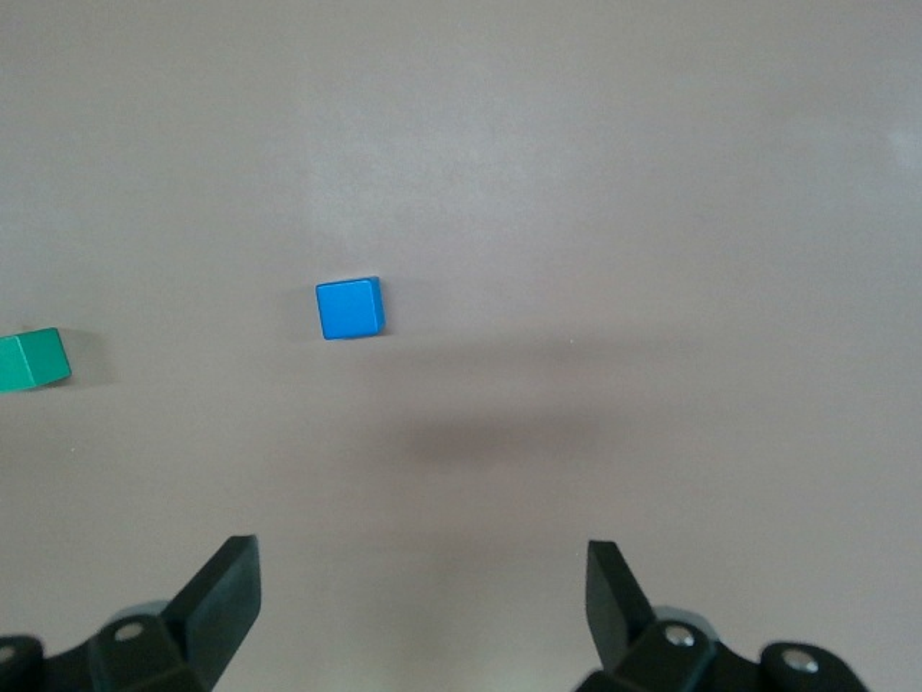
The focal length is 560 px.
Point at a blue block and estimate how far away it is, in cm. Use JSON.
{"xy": [350, 309], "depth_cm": 49.8}
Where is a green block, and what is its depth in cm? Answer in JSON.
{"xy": [30, 359], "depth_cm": 51.0}
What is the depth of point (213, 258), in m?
0.53
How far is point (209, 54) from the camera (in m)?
0.50
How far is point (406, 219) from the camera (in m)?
0.53
